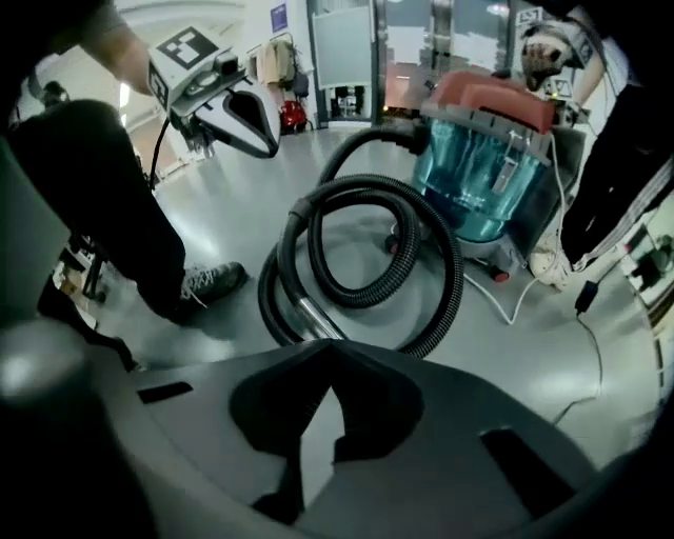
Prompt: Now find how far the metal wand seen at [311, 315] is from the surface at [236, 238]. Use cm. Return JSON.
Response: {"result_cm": 44.4}

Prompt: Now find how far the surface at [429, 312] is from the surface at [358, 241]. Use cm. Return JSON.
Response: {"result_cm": 27.5}

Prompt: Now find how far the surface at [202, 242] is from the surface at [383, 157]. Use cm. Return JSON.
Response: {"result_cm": 120.2}

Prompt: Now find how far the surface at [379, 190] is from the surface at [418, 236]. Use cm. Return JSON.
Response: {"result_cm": 15.5}

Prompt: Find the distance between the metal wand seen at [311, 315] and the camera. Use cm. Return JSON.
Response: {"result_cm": 26.2}

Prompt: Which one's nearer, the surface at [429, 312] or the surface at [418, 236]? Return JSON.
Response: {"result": "surface at [418, 236]"}

